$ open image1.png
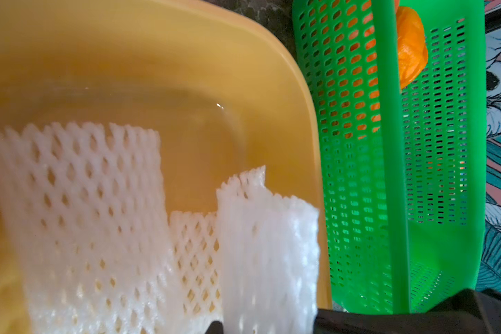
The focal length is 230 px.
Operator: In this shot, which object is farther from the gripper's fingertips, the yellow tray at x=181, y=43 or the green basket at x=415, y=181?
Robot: green basket
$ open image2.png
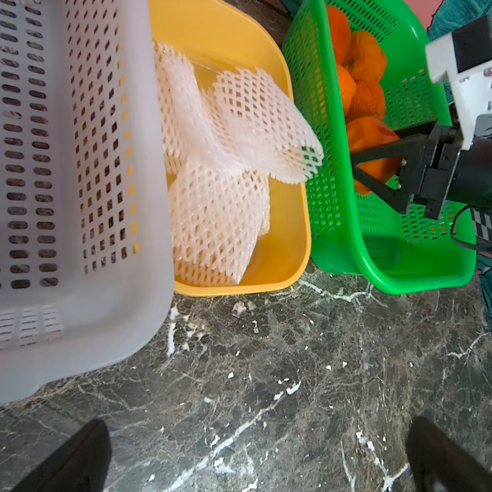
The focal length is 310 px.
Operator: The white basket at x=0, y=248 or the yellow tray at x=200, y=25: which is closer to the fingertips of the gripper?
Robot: white basket
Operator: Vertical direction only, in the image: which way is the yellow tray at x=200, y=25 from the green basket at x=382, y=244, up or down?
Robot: up
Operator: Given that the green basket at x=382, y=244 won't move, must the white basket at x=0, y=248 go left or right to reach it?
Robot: right
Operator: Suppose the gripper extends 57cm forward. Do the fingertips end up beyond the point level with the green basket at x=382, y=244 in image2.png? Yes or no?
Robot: yes
